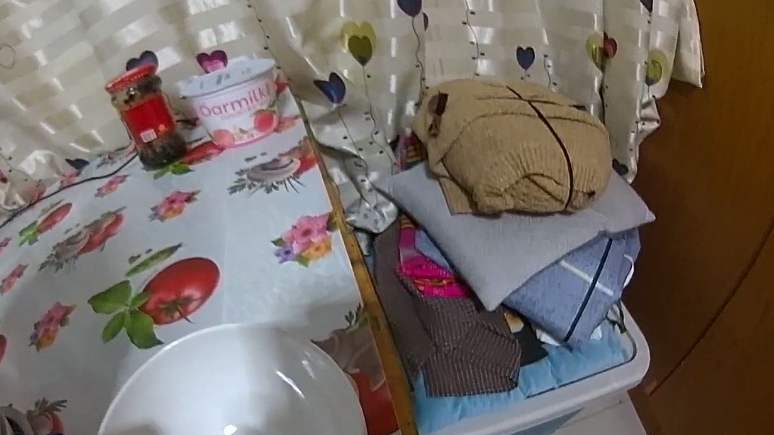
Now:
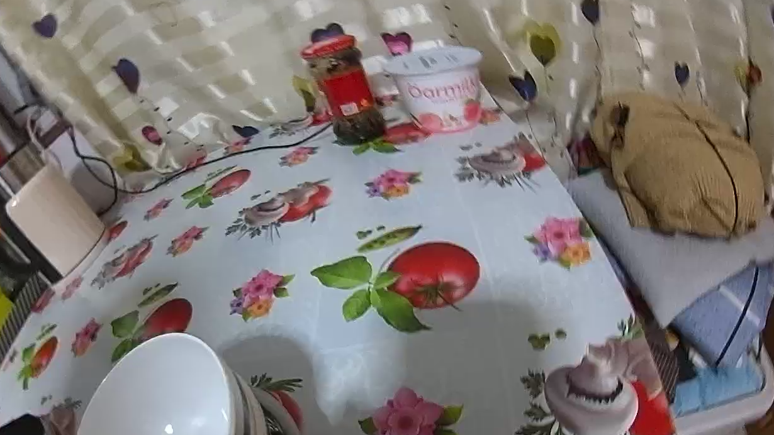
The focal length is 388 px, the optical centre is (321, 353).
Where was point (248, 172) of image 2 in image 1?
[70, 205]
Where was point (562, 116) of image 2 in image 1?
[382, 113]
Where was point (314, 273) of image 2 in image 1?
[90, 301]
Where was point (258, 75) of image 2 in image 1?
[85, 107]
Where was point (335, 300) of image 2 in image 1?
[99, 325]
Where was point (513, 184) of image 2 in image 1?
[279, 189]
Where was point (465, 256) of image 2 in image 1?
[209, 268]
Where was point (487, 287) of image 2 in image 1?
[221, 296]
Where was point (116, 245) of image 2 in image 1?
out of view
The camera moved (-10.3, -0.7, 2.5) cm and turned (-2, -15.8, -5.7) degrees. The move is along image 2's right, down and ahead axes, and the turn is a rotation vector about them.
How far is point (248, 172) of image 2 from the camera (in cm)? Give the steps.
Match in image 1: (70, 205)
Lens distortion: too large to triangulate
Depth by eye ≈ 48.6 cm
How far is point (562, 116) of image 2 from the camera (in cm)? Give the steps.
Match in image 1: (382, 113)
Lens distortion: too large to triangulate
Depth by eye ≈ 42.3 cm
